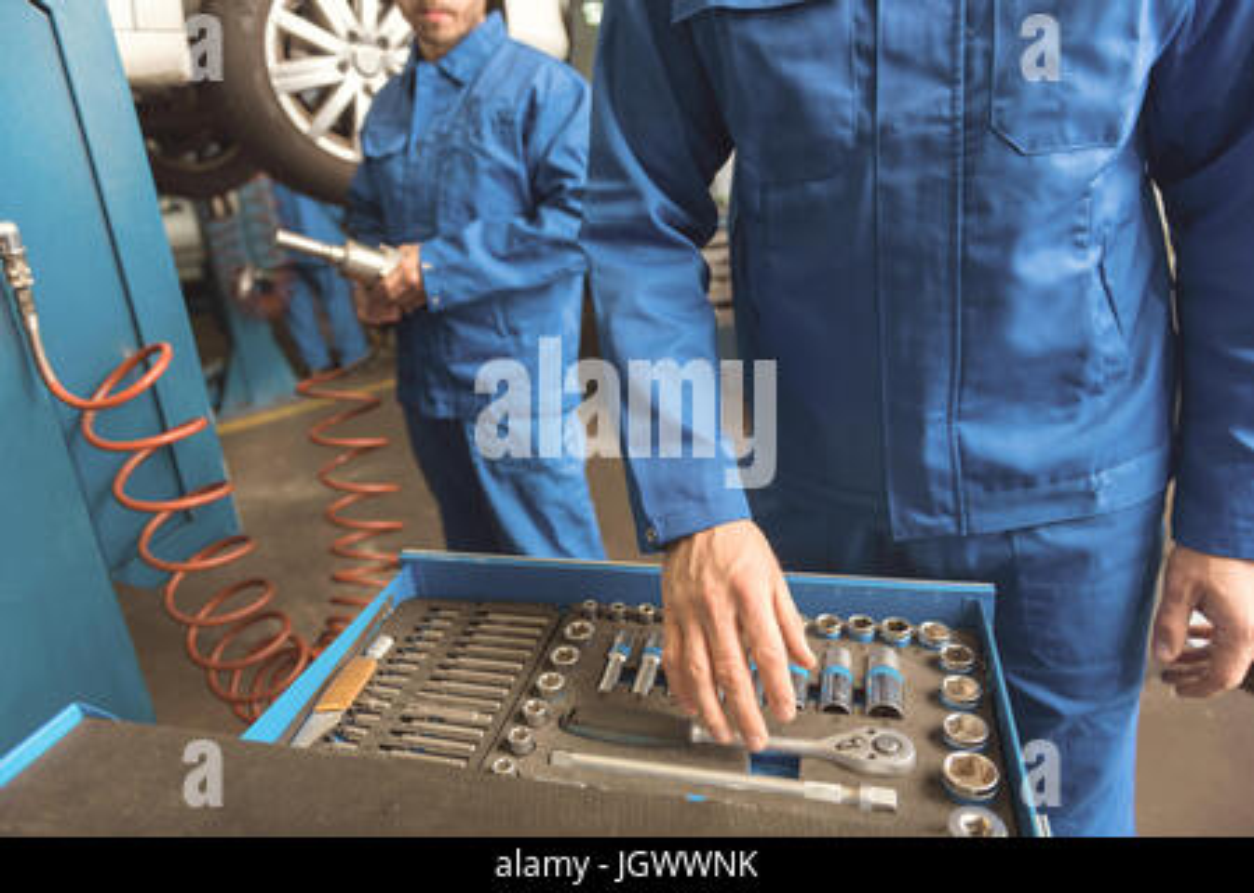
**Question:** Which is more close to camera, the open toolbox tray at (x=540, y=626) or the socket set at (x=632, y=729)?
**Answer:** I'd say the socket set.

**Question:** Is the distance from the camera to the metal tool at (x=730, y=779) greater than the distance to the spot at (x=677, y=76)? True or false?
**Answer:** false

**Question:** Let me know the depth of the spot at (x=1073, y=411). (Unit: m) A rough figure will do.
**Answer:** Roughly 0.88 m.

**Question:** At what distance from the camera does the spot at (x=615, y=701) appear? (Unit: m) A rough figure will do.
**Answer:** The depth is 0.80 m.

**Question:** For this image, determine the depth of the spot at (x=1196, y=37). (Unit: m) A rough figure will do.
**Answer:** 0.78 m from the camera.

